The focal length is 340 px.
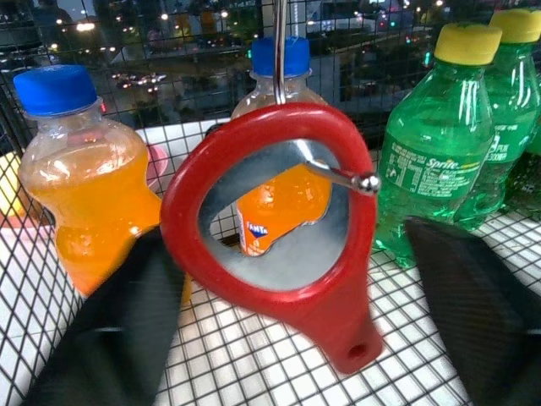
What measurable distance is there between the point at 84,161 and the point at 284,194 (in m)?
0.10

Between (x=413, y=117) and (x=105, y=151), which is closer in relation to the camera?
(x=105, y=151)

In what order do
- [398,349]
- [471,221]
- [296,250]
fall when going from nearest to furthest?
[296,250], [398,349], [471,221]

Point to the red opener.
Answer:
[275, 229]

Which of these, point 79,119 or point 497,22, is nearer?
point 79,119

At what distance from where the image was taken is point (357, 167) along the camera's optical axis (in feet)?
0.24

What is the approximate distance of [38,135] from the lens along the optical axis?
0.16 metres

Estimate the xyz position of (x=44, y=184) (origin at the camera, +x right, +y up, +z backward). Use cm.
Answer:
(-10.4, 0.8, -15.2)

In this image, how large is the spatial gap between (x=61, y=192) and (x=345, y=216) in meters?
0.14

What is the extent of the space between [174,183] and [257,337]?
0.578 feet

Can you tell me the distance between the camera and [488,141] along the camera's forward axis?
0.20m

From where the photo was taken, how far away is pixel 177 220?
6.8 cm

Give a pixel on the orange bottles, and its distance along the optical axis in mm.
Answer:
[84, 185], 154 mm

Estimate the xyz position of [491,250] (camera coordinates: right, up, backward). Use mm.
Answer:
(48, -10, -72)

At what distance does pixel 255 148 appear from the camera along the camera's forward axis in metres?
0.07

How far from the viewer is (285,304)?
0.271 feet

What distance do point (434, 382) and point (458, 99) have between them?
163 mm

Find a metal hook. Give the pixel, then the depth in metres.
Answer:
(339,172), 0.073 metres

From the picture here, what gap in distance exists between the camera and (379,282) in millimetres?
242

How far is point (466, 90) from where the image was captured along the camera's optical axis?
0.624 ft
